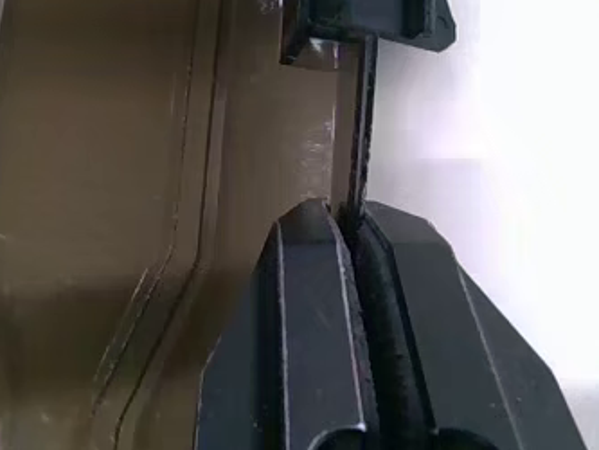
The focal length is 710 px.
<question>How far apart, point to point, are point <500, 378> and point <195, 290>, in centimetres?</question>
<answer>5.0 centimetres</answer>
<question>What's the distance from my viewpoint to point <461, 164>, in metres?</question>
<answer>0.128 metres</answer>
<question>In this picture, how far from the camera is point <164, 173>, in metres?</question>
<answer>0.106 metres</answer>
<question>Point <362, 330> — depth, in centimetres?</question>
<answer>7.1 centimetres</answer>
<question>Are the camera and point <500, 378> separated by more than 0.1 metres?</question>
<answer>no</answer>
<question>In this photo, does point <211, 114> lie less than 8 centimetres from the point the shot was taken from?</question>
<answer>no</answer>
